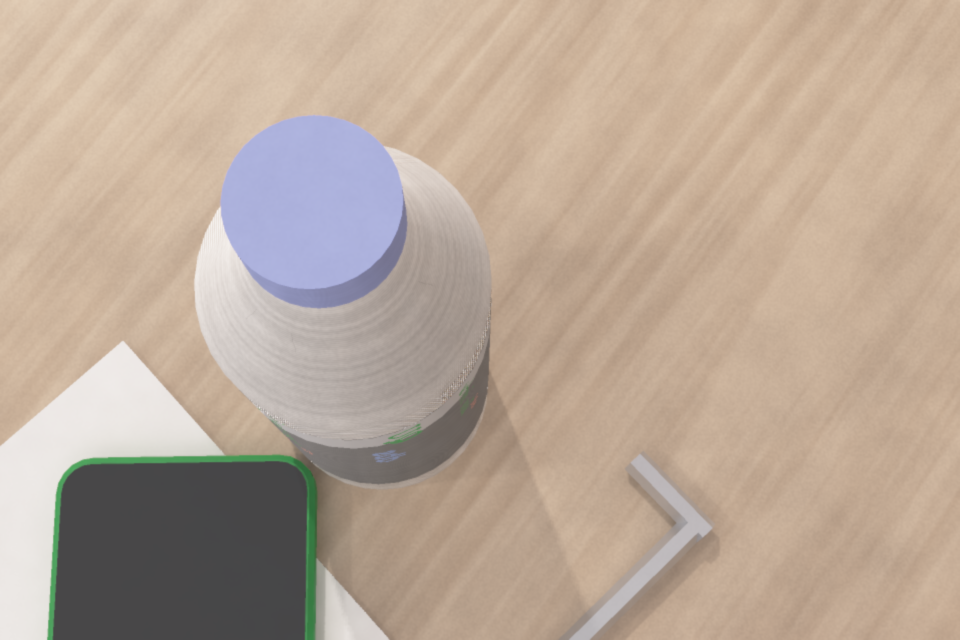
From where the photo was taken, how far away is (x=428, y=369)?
0.253 metres

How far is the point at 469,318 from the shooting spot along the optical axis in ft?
0.844

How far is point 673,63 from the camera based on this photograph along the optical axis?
0.400m

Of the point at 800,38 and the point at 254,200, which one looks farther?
the point at 800,38

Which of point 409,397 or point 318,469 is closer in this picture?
point 409,397

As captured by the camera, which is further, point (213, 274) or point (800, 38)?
point (800, 38)

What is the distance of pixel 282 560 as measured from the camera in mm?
356

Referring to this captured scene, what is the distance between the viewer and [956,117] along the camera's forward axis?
396 millimetres

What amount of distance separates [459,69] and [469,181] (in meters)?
0.036

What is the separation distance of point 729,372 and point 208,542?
0.506 feet

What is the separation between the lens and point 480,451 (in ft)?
1.223

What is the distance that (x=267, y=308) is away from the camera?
0.774 feet

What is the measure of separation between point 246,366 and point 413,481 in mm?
120

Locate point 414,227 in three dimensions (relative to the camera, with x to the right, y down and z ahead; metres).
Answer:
(-0.012, -0.017, 0.239)

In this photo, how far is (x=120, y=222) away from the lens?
0.389 metres

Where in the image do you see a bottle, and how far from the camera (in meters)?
[349, 301], 0.224 meters

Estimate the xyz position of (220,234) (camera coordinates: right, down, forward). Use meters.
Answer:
(-0.050, -0.016, 0.253)

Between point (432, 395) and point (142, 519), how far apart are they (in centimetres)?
13.6
